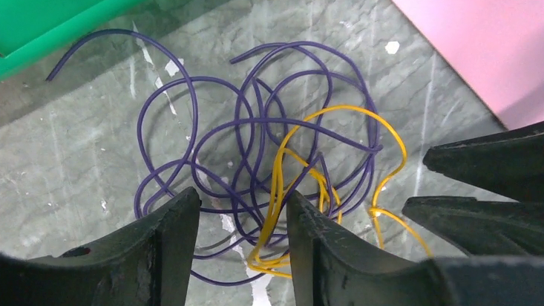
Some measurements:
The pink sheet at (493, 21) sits 17.0 cm from the gripper's fingertips.
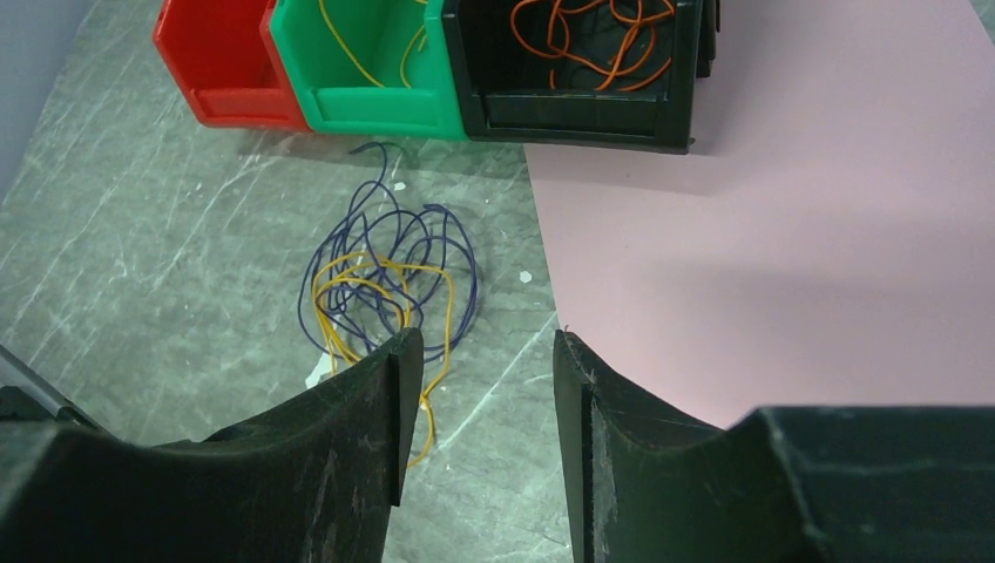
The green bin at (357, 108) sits 22.0 cm from the gripper's fingertips.
